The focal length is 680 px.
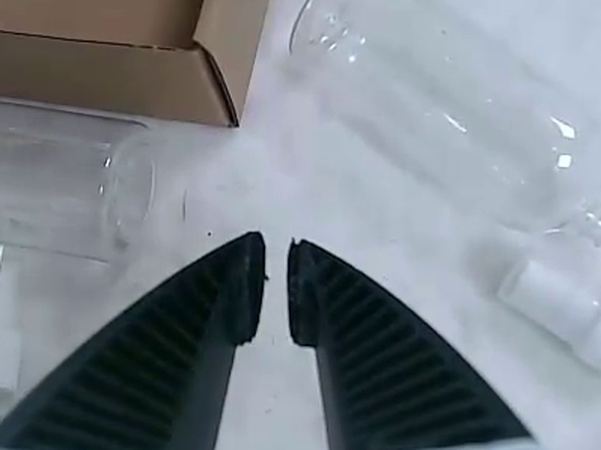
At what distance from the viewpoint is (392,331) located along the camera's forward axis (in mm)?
110

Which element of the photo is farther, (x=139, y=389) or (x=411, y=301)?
(x=411, y=301)

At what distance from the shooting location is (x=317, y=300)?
12.3 centimetres

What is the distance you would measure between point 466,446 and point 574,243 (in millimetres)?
135

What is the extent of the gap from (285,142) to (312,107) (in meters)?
0.015

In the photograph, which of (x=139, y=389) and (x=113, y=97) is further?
(x=113, y=97)

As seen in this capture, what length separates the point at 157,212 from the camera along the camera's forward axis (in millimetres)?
218

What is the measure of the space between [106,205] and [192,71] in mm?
58

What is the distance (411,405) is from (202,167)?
14.1 cm

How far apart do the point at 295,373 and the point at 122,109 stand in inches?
4.03

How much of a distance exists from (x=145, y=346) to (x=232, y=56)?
118mm

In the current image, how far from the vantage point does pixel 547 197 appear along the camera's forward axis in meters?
0.207

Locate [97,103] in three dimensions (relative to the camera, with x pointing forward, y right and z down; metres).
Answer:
(0.222, -0.067, -0.040)

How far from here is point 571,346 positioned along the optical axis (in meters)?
0.195

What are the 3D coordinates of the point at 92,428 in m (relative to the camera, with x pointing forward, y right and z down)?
(0.088, -0.026, 0.026)

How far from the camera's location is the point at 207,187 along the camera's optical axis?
0.218 metres

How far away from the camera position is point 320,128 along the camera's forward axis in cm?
22.0

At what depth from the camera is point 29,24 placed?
241 millimetres

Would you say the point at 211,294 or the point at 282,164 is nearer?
the point at 211,294

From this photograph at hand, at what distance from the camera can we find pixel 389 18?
229mm

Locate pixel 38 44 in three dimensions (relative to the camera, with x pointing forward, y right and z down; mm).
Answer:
(186, -72, -50)
